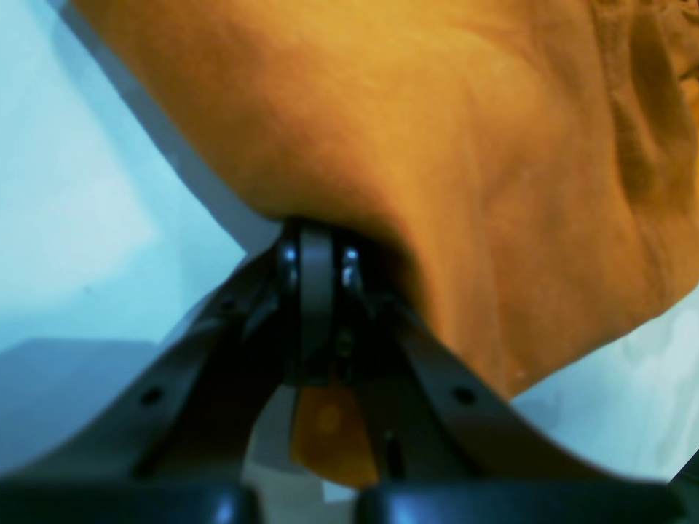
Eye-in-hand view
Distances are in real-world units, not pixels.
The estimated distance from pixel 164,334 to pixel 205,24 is 8.3 cm.
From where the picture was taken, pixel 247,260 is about 11.7 cm away.
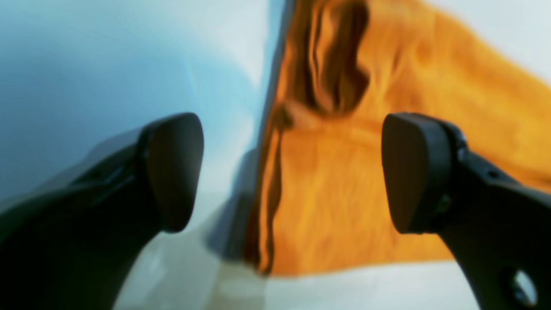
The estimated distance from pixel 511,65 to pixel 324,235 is 19.8 cm.
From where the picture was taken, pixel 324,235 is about 16.1 cm away.
